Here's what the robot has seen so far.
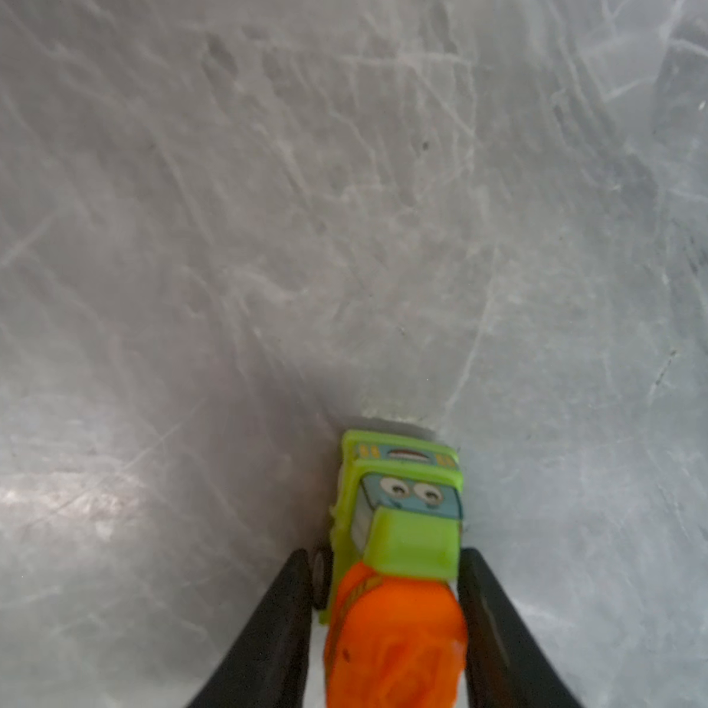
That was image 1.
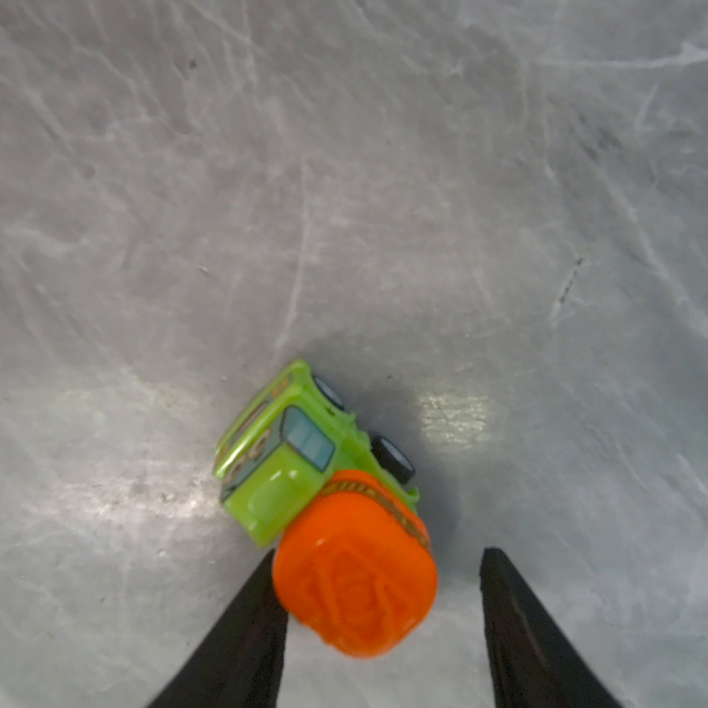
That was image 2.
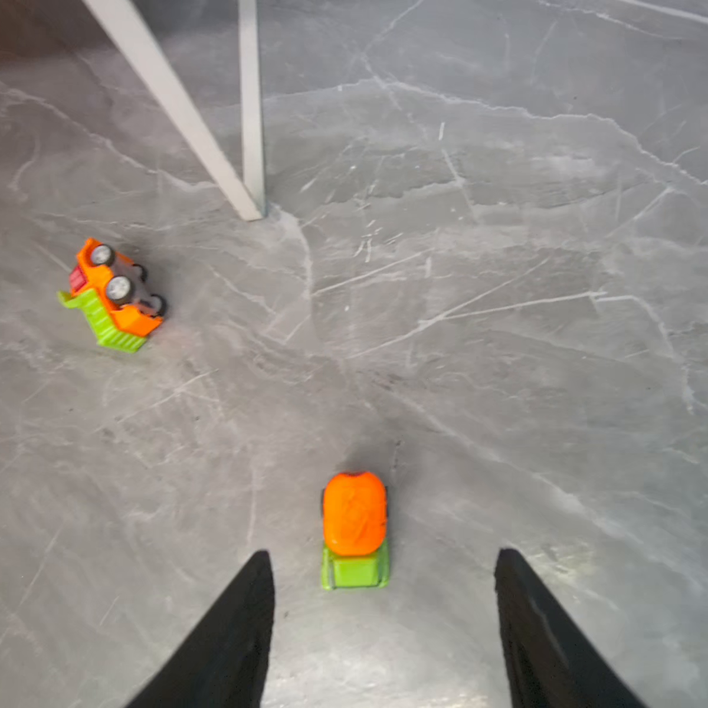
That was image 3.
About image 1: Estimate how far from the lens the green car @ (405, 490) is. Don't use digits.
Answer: Eight centimetres.
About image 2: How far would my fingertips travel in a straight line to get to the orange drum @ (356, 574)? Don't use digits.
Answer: Three centimetres.
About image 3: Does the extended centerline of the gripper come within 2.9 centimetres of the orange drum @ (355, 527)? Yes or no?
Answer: No.
